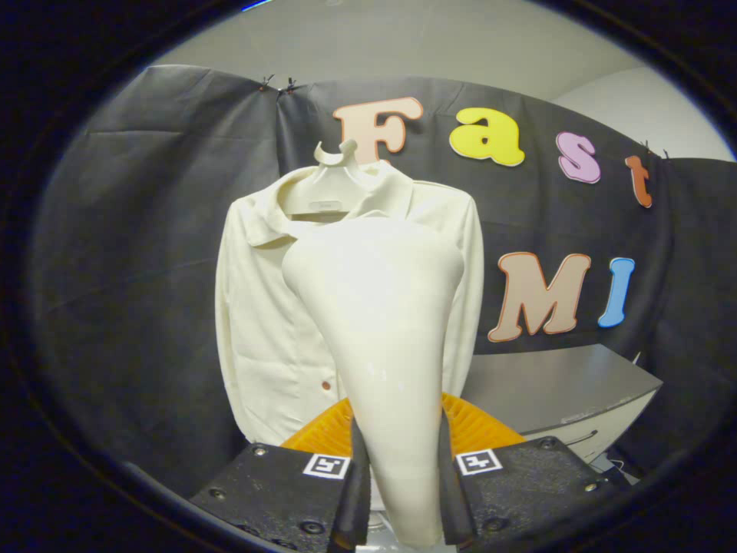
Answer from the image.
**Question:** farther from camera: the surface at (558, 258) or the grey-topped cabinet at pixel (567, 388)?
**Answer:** surface at (558, 258)

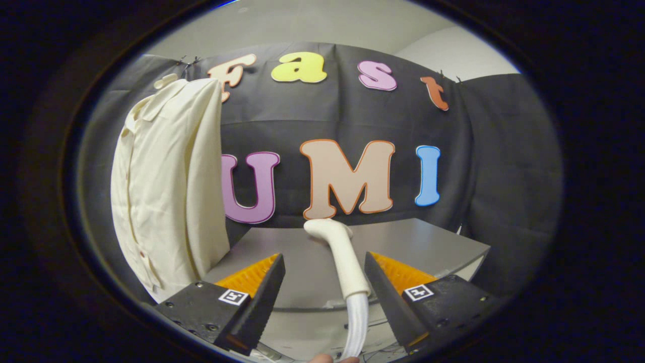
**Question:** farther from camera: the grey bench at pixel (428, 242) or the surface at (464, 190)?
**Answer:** surface at (464, 190)

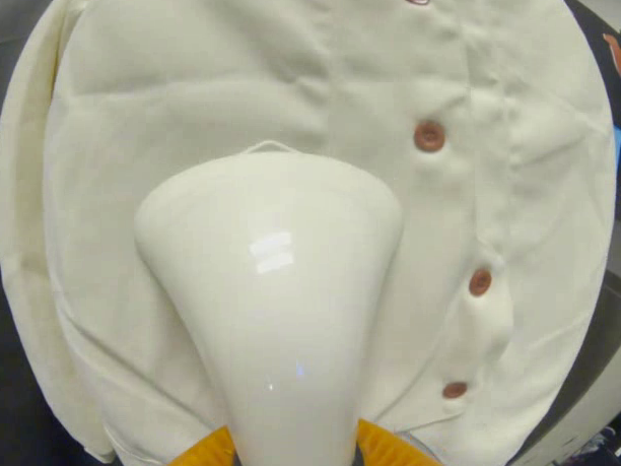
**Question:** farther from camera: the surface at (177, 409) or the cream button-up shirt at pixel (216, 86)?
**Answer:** surface at (177, 409)

